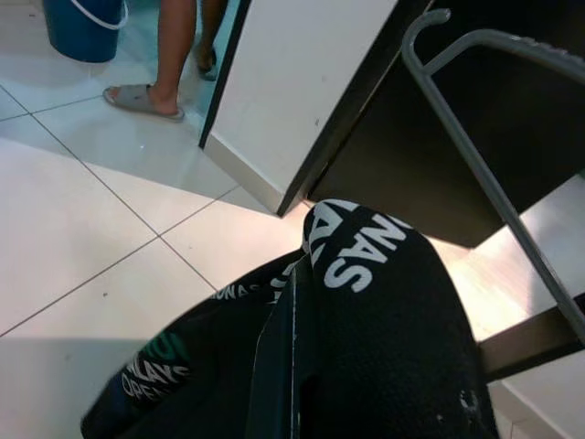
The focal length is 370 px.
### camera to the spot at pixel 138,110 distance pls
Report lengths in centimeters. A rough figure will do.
130 cm

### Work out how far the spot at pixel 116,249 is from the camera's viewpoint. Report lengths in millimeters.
966 mm

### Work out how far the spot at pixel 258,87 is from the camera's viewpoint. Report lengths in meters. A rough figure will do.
1.08 m

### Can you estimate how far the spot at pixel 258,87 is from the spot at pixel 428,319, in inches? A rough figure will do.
43 in

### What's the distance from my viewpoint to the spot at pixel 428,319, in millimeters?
75 mm

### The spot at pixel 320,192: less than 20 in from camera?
no

